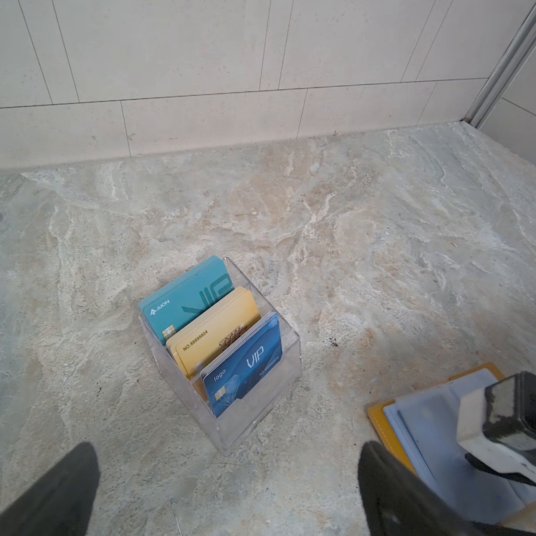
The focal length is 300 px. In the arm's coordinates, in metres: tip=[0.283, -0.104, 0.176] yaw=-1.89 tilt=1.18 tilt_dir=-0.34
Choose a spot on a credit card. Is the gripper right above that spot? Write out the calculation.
Credit card: at (216, 328)
Where the gripper would land: (209, 520)
Offset right in the picture ≈ 0.000 m
Offset up in the picture ≈ 0.120 m
Picture right, in the arm's axes = (cos(yaw), sin(yaw)) = (cos(-1.89), sin(-1.89)) = (-0.314, -0.949)
Picture up, in the arm's axes = (-sin(yaw), cos(yaw)) = (0.949, -0.314)
Move = offset right × picture right + offset up × picture up = 0.000 × (-0.314, -0.949) + 0.120 × (0.949, -0.314) = (0.114, -0.038) m
Target = tip + move = (0.283, -0.104) + (0.114, -0.038) = (0.397, -0.142) m
Distance to move = √(0.114² + (-0.038)²) = 0.120 m
Lined up (within 0.02 m)? 0.120 ≥ 0.02, so no
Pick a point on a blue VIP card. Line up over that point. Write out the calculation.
Blue VIP card: at (186, 296)
Where the gripper would land: (209, 520)
Offset right in the picture ≈ -0.027 m
Offset up in the picture ≈ 0.143 m
Picture right, in the arm's axes = (cos(yaw), sin(yaw)) = (cos(-1.89), sin(-1.89)) = (-0.314, -0.949)
Picture up, in the arm's axes = (-sin(yaw), cos(yaw)) = (0.949, -0.314)
Move = offset right × picture right + offset up × picture up = -0.027 × (-0.314, -0.949) + 0.143 × (0.949, -0.314) = (0.144, -0.019) m
Target = tip + move = (0.283, -0.104) + (0.144, -0.019) = (0.427, -0.123) m
Distance to move = √(0.144² + (-0.019)²) = 0.145 m
Lined up to begin with (within 0.02 m)? 0.145 ≥ 0.02, so no
